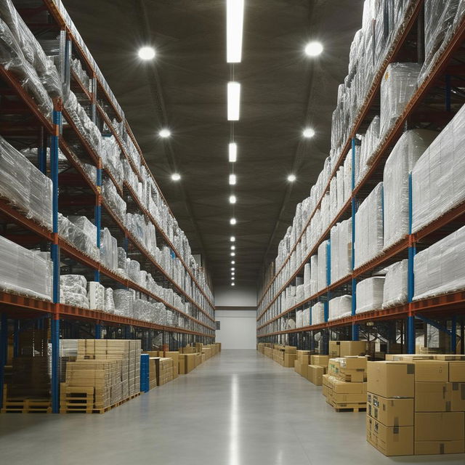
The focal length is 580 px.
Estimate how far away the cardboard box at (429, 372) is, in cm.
562.1
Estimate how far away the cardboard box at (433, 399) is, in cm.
557.8
